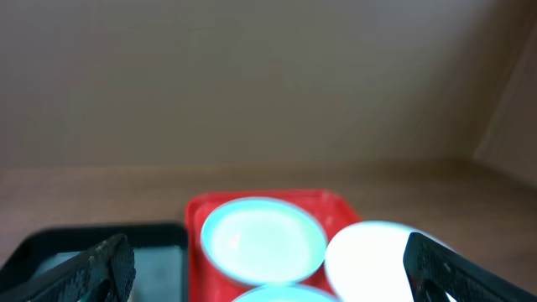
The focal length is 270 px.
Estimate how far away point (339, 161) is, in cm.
75.9
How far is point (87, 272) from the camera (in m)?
0.073
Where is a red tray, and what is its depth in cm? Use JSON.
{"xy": [211, 288], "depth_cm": 33.0}
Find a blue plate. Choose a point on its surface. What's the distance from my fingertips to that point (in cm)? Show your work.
Where the fingertips would meet: pixel (266, 248), depth ~ 9.5 cm
Blue plate: pixel (263, 238), depth ~ 42.5 cm
Ahead = object depth - fingertip depth = 42.5 - 9.5 = 33.0 cm
Right of the fingertips ~ -0.7 cm
Down from the fingertips ~ 10.2 cm
Straight-line distance = sqrt(ahead**2 + right**2 + down**2) = sqrt(33.0**2 + (-0.7)**2 + 10.2**2) = 34.5 cm
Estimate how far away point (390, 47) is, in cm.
67.2
